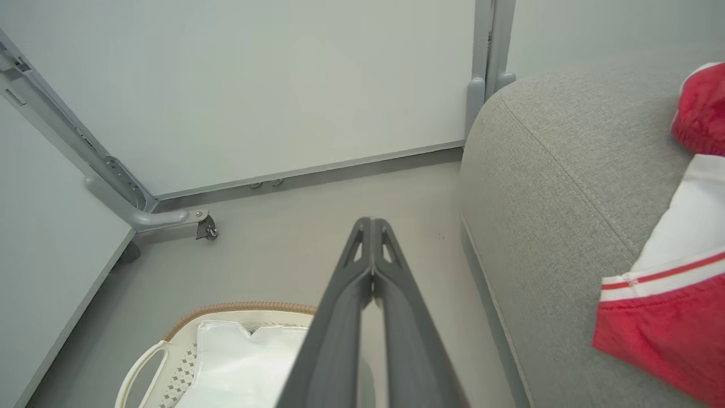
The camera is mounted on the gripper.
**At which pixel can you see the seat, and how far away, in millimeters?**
<555, 187>, 252 mm

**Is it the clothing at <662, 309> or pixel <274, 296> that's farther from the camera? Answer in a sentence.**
Pixel <274, 296> sits farther back.

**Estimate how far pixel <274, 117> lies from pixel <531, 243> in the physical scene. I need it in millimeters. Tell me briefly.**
Straight line: 602 mm.

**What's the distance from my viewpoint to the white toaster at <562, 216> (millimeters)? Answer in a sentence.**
The camera can't see the white toaster from here.

